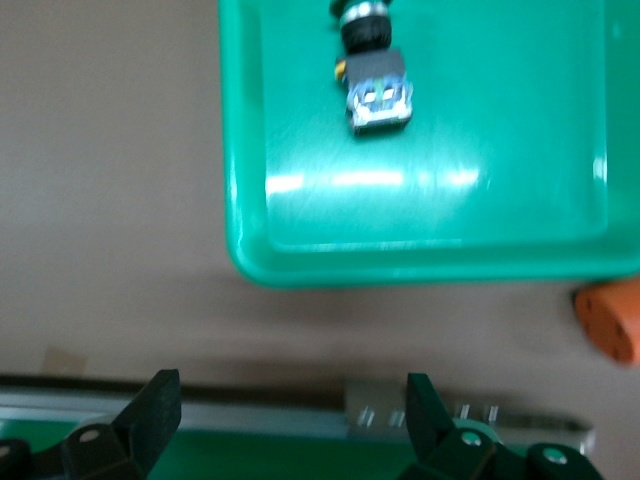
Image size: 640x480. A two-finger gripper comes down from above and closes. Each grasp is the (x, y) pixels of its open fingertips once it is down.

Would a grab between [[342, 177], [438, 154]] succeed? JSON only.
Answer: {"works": false, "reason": "misses"}

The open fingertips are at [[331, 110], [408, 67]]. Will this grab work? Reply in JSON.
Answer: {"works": true}

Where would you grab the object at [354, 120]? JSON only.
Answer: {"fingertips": [[327, 107], [421, 87]]}

